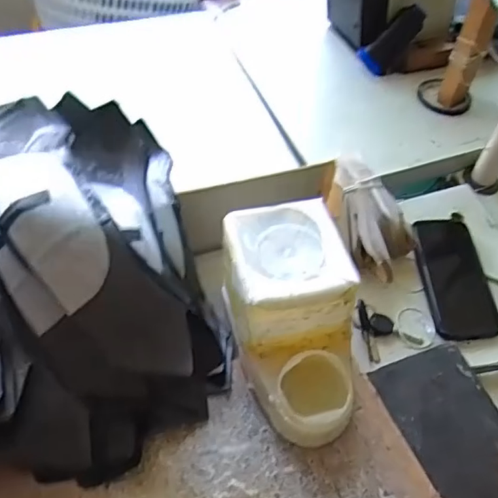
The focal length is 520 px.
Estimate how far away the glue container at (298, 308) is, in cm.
50.5
